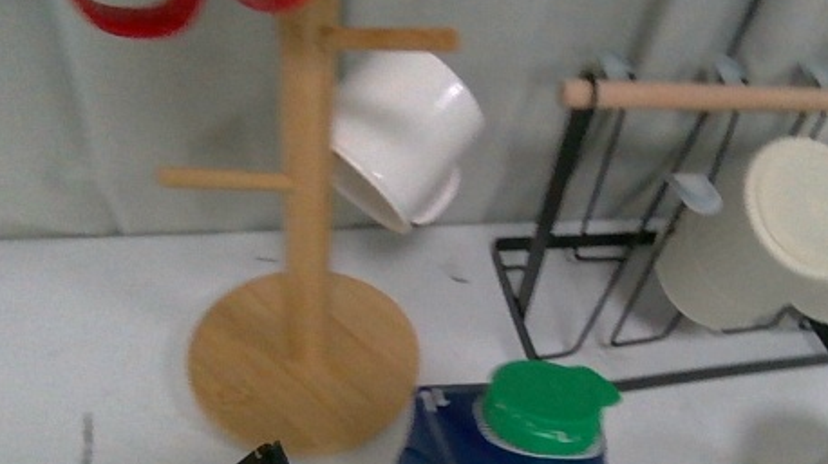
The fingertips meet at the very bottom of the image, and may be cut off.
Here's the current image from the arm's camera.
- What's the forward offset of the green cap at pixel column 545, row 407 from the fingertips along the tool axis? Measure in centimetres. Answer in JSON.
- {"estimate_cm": 6.4}
